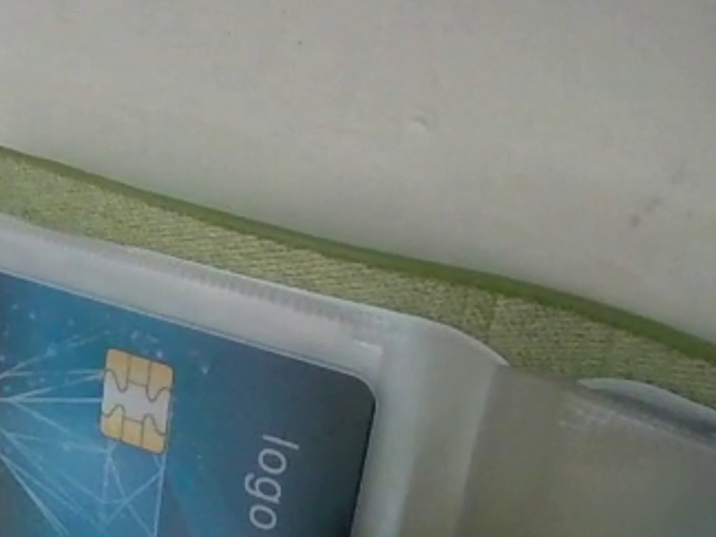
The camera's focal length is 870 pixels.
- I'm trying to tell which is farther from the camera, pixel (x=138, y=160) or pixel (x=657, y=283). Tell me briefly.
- Depth comparison of pixel (x=138, y=160) and pixel (x=657, y=283): the farther is pixel (x=138, y=160).
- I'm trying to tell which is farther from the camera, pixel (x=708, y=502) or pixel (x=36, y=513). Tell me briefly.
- Depth comparison of pixel (x=708, y=502) and pixel (x=36, y=513): the farther is pixel (x=36, y=513).
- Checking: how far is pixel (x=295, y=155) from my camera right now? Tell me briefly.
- From the viewpoint of this photo, pixel (x=295, y=155) is 98 mm away.
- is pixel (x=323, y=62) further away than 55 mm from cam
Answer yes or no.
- yes
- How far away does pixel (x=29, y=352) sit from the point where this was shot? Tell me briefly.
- In camera coordinates, pixel (x=29, y=352) has a depth of 100 mm.
